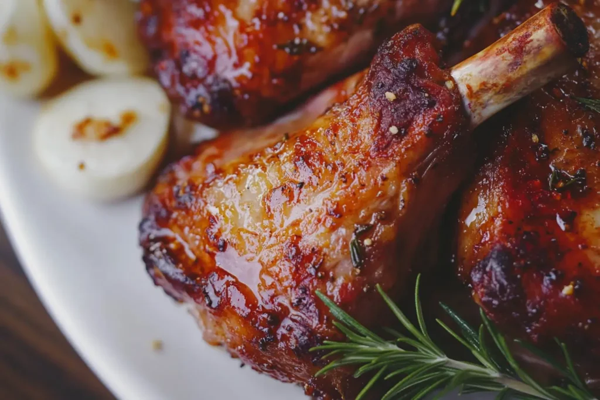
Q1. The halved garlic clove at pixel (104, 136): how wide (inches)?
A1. 1.2 inches.

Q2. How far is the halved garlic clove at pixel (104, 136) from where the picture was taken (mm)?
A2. 192 millimeters.

